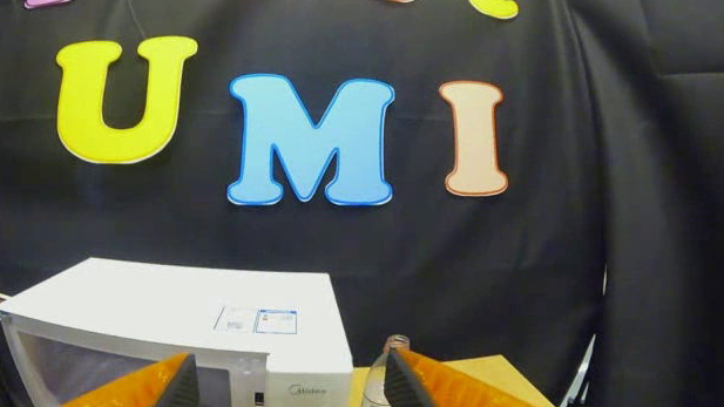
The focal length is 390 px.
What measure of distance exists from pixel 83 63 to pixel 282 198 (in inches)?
22.43

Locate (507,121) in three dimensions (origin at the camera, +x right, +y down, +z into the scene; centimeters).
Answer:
(37.0, -22.5, 87.2)

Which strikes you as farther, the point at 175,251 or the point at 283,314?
the point at 175,251

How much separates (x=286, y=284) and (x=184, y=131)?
1.371ft

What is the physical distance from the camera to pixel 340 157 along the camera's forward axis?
774 mm

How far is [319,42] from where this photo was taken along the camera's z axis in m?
0.755

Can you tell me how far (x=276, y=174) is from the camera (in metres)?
0.743

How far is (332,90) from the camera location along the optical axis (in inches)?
30.17

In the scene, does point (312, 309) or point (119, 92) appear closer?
point (312, 309)

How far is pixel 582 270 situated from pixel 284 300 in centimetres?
85.0

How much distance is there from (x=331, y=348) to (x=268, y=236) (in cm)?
44.0

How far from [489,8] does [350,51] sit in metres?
0.455

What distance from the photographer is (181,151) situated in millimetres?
687

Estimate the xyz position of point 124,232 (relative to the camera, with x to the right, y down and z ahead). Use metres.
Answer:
(-0.481, 0.071, 0.660)

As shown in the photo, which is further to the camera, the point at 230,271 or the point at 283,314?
the point at 230,271

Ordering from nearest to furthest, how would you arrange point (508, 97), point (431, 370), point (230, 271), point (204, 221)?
point (431, 370), point (230, 271), point (204, 221), point (508, 97)

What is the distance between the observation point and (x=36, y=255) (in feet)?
1.921

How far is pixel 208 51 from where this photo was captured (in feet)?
2.268

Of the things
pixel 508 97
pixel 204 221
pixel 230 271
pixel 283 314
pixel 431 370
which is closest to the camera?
pixel 431 370

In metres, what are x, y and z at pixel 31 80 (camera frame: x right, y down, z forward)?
(-0.730, -0.330, 0.562)

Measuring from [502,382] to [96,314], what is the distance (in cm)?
71.9

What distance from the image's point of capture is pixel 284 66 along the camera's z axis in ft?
2.421

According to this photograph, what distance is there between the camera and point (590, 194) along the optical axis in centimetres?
89.2
